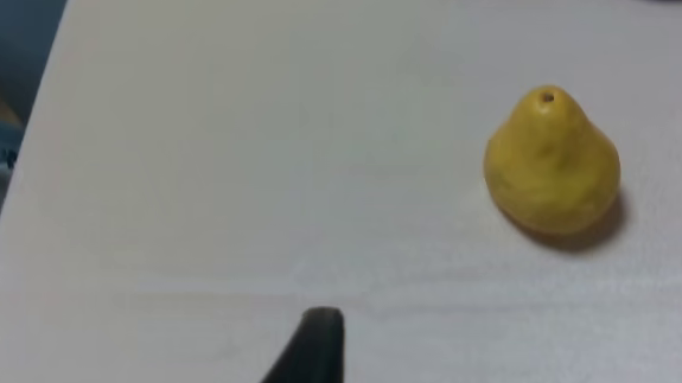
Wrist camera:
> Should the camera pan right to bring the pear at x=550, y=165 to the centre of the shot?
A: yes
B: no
A
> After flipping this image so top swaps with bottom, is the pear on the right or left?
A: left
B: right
B
